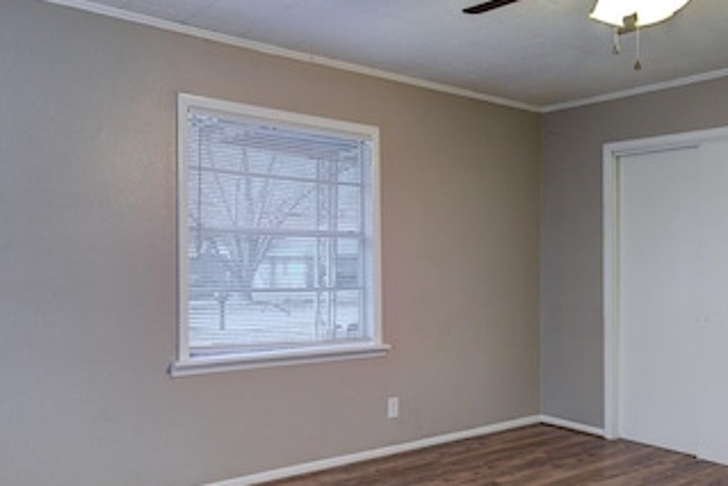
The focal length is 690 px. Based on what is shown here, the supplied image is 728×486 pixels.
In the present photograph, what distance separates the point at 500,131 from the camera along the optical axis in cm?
528

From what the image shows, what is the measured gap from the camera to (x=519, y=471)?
13.8ft

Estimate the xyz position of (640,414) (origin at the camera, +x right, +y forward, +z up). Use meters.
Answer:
(1.99, 4.93, -1.24)

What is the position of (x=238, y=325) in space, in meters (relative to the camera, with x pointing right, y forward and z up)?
(-0.72, 3.92, -0.47)

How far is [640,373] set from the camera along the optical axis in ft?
16.2

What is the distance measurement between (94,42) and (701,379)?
4204mm

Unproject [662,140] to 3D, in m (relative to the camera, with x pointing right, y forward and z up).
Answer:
(2.04, 4.77, 0.70)

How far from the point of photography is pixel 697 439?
15.0 ft

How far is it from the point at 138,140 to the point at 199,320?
3.31ft

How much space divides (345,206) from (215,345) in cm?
123

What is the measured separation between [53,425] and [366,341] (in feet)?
6.34

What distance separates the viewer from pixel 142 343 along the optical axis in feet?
11.6

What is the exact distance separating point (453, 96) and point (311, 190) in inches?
55.2

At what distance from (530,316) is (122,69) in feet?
11.5

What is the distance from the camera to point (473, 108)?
5.11 m

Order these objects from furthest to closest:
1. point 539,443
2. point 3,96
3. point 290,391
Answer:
1. point 539,443
2. point 290,391
3. point 3,96

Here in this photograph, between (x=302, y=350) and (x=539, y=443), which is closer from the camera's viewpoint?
(x=302, y=350)

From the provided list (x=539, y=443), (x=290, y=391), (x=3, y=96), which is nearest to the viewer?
(x=3, y=96)

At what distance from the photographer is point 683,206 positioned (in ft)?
15.5

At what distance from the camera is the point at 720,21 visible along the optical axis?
355 centimetres

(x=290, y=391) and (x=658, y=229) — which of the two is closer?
(x=290, y=391)

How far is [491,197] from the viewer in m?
5.20
